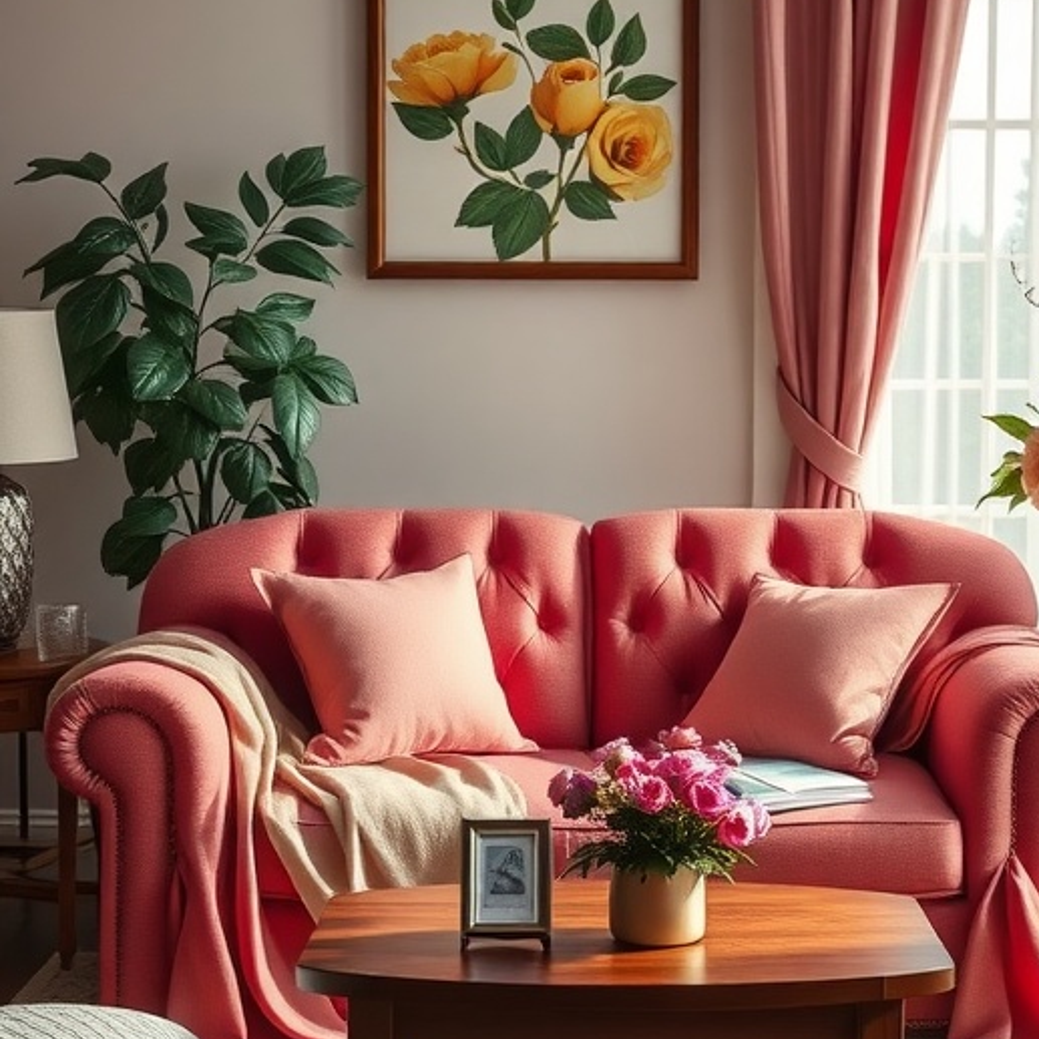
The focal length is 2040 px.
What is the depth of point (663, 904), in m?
2.83
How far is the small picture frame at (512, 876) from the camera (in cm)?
284.6
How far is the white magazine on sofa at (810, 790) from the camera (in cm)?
366.4
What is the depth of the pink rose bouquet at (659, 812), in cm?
281.2
